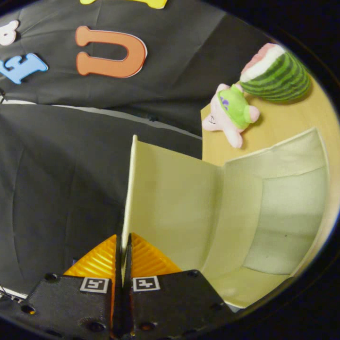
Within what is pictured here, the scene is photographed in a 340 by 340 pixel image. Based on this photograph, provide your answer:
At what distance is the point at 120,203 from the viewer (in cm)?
78.4

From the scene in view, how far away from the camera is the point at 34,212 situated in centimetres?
54.3

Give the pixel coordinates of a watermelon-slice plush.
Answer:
(276, 71)

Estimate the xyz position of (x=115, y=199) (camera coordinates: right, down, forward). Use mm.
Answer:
(-291, 190, 778)

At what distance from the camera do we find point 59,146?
0.671m

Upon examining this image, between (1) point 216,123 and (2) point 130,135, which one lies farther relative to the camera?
(2) point 130,135

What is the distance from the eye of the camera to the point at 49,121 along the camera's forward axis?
0.647 m

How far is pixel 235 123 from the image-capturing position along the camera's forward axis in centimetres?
38.3

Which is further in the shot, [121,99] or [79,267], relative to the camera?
[121,99]

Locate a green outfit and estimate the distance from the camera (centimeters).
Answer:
[232,113], 36.7 centimeters

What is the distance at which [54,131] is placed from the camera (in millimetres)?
657

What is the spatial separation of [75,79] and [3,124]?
70.6cm

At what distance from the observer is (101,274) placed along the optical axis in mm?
64

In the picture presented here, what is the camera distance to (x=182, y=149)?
0.910 metres

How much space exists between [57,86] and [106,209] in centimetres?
83.2

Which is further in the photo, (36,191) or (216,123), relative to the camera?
(36,191)

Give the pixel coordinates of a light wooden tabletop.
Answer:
(293, 118)

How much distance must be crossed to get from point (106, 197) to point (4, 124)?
3.182 feet

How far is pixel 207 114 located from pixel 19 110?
3.828ft

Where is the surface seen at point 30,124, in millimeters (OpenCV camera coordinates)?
(-821, -342, 600)

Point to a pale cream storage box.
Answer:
(269, 208)
